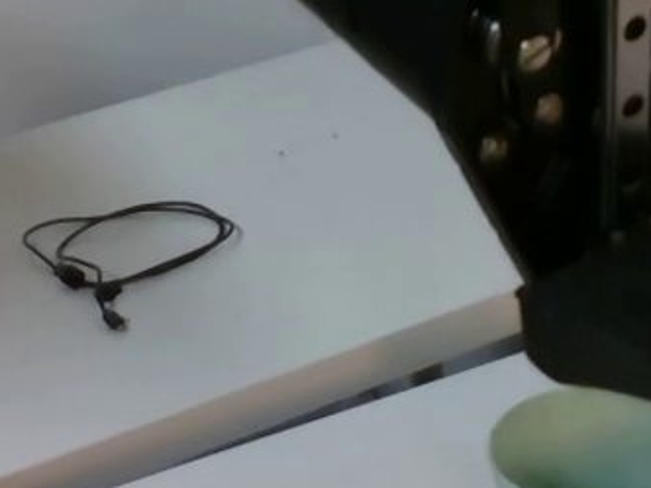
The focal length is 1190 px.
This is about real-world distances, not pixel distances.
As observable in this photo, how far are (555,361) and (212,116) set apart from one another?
0.979 m

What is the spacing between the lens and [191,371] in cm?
75.0

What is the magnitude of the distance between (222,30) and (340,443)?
0.830 meters

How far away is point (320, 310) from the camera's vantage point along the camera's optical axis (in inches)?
31.15

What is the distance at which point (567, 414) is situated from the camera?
0.489 metres

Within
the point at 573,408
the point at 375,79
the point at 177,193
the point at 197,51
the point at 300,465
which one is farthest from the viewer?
the point at 197,51

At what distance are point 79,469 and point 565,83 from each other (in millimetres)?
538

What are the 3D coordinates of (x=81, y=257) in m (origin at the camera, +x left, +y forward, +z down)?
(0.191, 0.932, 0.011)

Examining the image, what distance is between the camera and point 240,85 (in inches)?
49.02

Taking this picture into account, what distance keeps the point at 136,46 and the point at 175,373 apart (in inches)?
26.57

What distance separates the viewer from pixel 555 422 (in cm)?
49.0

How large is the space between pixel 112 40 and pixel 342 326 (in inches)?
26.60

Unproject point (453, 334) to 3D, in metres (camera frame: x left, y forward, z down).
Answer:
(-0.083, 0.767, 0.059)

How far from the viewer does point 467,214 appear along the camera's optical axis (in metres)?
0.880

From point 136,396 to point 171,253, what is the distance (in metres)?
0.198

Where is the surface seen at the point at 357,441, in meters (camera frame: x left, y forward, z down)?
(-0.017, 0.630, 0.106)

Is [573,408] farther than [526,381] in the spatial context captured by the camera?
No

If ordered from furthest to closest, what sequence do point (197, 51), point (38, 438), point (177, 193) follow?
point (197, 51), point (177, 193), point (38, 438)

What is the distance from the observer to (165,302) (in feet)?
2.762

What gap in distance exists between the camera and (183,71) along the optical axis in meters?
1.373

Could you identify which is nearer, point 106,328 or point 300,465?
point 300,465

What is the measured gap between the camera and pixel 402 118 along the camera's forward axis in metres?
1.082

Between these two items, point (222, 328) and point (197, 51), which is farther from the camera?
point (197, 51)
